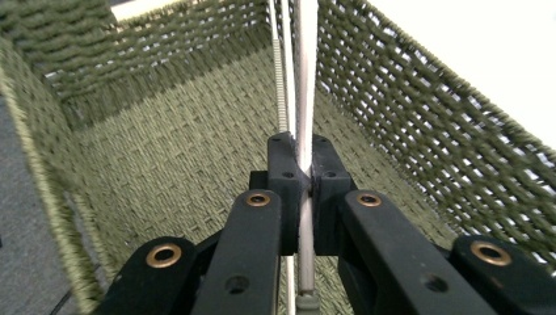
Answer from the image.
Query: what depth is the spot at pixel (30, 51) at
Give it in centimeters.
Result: roughly 23.9cm
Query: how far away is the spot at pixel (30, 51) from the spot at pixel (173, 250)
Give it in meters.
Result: roughly 0.279m
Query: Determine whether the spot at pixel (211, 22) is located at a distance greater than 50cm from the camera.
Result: no
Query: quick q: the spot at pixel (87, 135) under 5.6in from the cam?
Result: no
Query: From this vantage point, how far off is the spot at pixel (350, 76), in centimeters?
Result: roughly 28.5cm
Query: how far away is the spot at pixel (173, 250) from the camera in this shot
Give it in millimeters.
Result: roughly 63mm
